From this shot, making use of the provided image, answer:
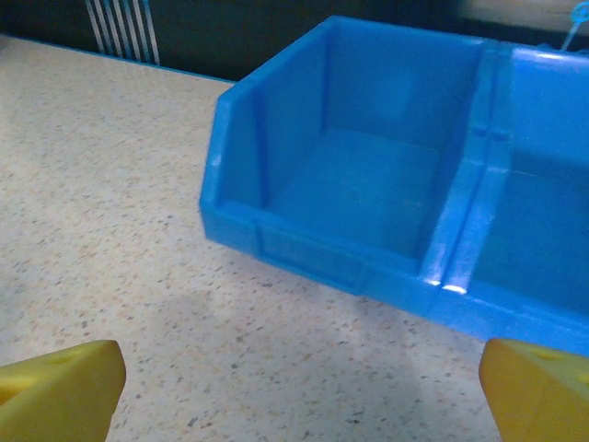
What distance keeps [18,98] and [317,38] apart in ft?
1.28

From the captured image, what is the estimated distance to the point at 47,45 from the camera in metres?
0.57

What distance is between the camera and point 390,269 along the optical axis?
19.7 cm

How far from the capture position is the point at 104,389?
85mm

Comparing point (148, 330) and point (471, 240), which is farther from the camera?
point (148, 330)

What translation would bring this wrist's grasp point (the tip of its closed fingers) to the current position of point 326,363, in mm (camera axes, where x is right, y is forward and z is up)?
(17, 122, -48)

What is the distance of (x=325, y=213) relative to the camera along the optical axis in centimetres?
30.3

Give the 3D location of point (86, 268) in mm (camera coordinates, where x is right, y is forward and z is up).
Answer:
(-153, 260, -32)

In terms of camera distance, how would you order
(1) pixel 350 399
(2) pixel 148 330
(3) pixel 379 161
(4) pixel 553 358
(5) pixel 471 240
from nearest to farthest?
(4) pixel 553 358
(5) pixel 471 240
(1) pixel 350 399
(2) pixel 148 330
(3) pixel 379 161

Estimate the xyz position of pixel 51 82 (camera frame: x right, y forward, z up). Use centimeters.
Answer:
(-32.8, 47.9, 19.1)

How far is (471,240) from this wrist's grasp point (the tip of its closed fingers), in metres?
0.12

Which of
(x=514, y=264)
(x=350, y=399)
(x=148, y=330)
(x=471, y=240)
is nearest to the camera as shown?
(x=471, y=240)

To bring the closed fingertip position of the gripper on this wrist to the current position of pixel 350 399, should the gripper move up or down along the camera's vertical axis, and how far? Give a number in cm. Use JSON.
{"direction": "down", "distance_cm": 6.3}

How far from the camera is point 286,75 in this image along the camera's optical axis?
27.0cm

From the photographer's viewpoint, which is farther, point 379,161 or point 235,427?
point 379,161

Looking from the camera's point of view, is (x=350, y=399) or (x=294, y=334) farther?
(x=294, y=334)

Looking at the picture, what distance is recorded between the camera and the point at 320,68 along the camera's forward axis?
331 mm

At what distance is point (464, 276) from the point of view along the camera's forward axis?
0.18 m

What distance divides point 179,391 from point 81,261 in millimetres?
131

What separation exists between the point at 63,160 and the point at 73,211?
0.08 meters

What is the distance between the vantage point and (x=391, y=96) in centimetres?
35.2

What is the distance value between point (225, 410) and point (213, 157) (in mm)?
144

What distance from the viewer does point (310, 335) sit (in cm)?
22.8

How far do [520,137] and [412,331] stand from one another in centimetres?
22.6

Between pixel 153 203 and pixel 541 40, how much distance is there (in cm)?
40.6

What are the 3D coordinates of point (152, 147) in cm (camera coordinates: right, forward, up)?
(-15.0, 37.4, 8.0)

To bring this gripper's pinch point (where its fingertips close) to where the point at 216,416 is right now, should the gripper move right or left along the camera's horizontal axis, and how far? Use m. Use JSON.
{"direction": "left", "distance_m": 0.044}
